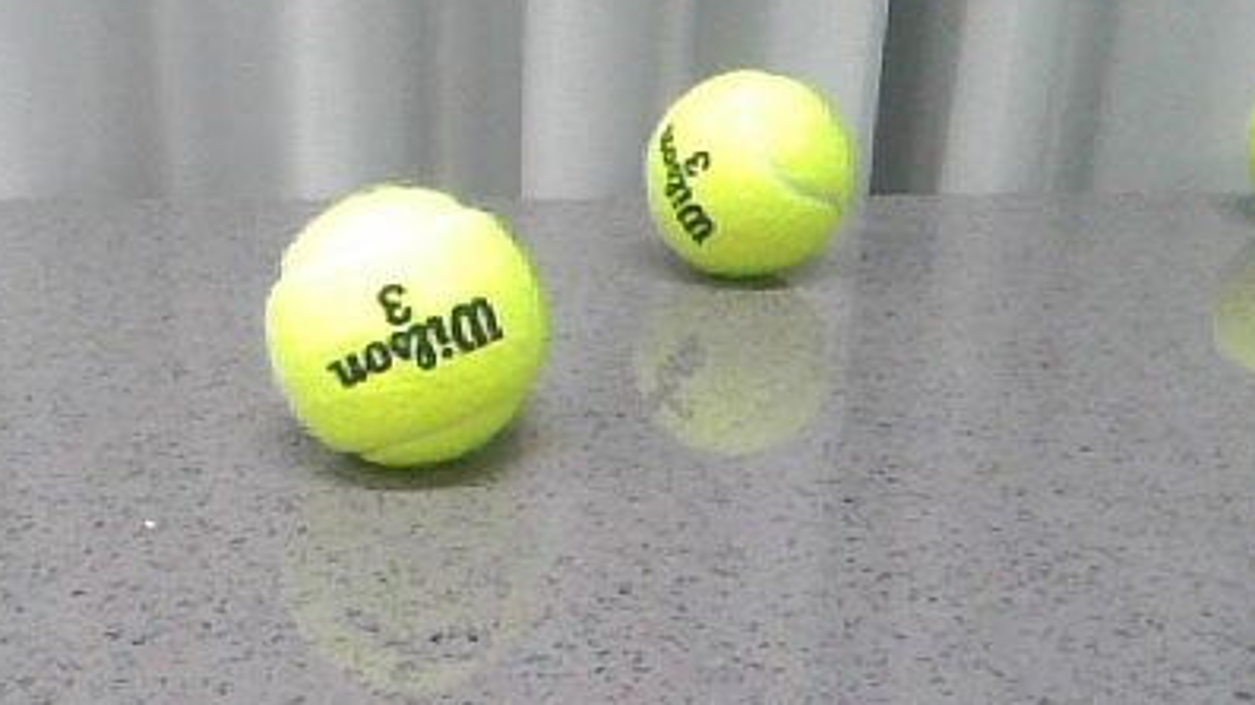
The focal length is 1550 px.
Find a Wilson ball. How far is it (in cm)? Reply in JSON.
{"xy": [406, 301], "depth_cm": 36.4}
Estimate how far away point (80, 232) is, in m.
0.63
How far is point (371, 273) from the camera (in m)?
0.37
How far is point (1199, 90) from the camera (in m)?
0.66
